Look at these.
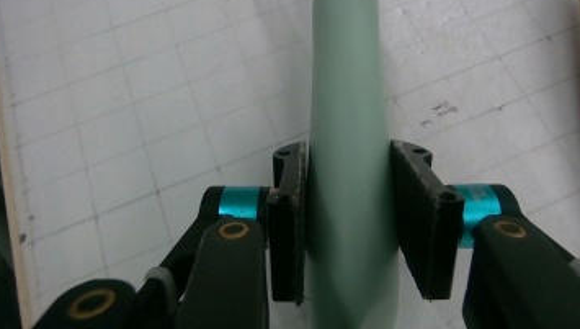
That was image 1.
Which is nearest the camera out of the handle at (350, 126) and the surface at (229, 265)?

surface at (229, 265)

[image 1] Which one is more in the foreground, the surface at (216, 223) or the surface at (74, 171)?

surface at (216, 223)

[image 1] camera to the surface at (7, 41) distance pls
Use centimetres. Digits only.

16.1

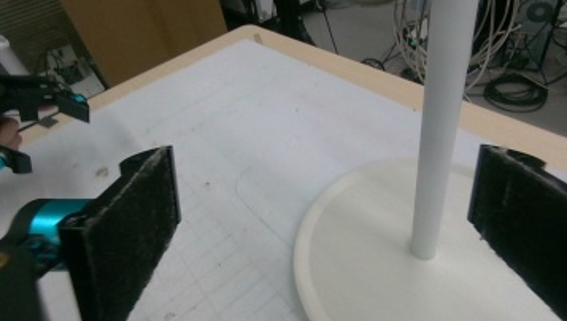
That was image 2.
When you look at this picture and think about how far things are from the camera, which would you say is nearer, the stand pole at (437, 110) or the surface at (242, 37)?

stand pole at (437, 110)

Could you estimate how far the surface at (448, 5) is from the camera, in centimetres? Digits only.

14.2

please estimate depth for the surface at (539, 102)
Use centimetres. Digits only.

130.6

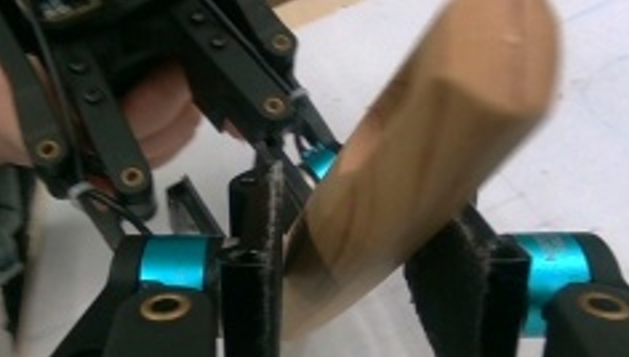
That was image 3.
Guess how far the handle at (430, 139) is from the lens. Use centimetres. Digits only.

6.9

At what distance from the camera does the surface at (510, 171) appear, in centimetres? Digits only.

27.1

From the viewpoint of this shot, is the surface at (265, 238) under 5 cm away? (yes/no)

no

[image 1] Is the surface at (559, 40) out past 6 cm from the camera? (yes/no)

yes

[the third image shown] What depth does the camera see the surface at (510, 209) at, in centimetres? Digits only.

25.4

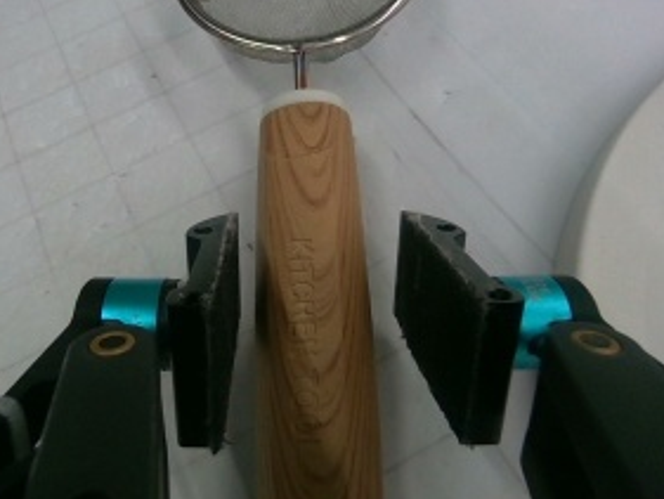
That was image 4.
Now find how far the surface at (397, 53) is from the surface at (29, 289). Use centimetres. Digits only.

12.0

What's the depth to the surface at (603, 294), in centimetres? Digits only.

10.8

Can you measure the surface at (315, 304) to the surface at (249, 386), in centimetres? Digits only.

2.8

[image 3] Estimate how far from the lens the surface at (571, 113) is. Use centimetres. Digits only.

28.9

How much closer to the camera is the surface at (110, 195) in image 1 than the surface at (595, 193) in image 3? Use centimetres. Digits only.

11.3

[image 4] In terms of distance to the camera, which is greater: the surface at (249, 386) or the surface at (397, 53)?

surface at (397, 53)

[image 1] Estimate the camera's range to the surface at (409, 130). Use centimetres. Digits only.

13.2

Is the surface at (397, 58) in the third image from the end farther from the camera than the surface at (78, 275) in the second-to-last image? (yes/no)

yes

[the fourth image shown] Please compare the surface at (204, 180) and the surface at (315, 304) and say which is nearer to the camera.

surface at (315, 304)

